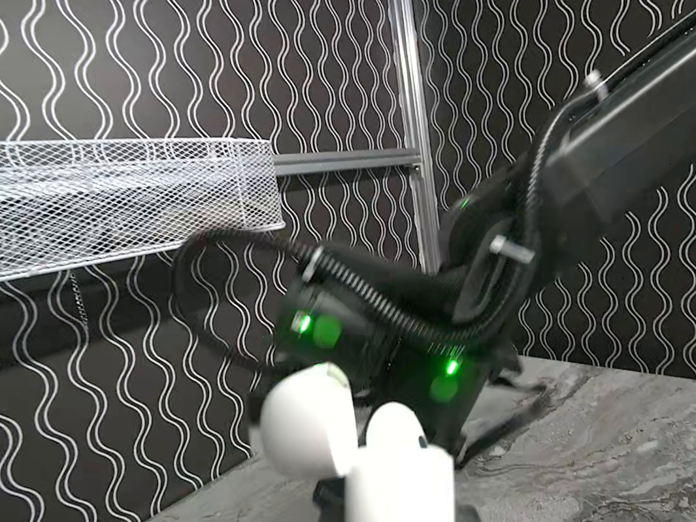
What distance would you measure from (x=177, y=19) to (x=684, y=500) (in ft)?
2.736

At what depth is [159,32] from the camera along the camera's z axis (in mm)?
650

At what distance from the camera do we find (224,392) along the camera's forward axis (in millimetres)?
683

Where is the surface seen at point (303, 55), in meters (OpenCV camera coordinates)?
(-0.070, -0.335, 0.803)

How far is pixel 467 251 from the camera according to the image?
233 millimetres

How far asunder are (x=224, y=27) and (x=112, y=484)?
61.6cm

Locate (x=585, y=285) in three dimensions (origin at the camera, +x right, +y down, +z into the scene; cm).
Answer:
(43.5, 4.0, 74.6)

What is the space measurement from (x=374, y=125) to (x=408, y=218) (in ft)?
0.651

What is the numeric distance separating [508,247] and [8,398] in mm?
566

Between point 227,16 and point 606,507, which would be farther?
point 227,16

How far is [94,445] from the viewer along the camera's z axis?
0.574m

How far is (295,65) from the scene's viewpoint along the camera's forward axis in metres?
0.793

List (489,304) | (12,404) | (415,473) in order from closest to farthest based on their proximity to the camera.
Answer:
(415,473) < (489,304) < (12,404)

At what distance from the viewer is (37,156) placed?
547 millimetres

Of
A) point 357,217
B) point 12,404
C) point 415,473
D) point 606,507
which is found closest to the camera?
point 415,473

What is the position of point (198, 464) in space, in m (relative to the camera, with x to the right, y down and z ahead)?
(-0.209, 0.275, 0.652)

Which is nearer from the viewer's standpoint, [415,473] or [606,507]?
[415,473]

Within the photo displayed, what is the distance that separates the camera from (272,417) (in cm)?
8.9

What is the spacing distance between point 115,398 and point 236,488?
186 mm

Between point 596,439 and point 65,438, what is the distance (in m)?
0.647

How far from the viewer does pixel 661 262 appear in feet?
2.112

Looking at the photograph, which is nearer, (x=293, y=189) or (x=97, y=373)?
(x=97, y=373)

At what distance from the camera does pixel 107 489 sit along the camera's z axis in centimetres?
57.9
